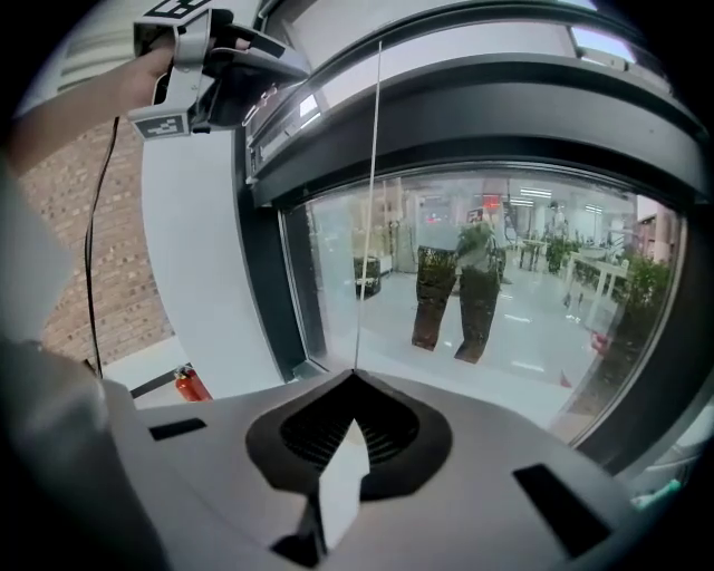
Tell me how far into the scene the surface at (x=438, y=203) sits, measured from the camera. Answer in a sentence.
It's roughly 24.3 centimeters from the lens.
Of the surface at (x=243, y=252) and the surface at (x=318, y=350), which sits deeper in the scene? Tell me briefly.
The surface at (x=318, y=350).
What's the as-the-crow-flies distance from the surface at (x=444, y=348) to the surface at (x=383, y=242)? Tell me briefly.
Roughly 25.4 centimeters in a straight line.
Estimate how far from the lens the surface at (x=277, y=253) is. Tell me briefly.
Close to 49.5 centimeters.
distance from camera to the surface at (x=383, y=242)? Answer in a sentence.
The surface at (x=383, y=242) sits about 33.7 centimeters away.
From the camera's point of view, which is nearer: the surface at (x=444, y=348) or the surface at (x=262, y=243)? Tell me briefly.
The surface at (x=444, y=348).
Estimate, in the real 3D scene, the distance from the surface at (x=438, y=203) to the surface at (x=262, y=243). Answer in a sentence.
The distance is about 46.2 centimeters.
